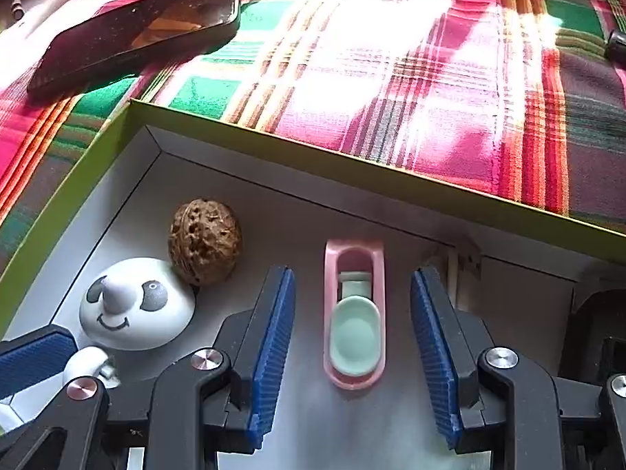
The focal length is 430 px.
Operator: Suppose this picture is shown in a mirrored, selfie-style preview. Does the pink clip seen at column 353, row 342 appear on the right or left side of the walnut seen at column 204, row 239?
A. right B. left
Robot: B
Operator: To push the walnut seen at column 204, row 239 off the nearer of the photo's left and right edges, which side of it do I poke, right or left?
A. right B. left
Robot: A
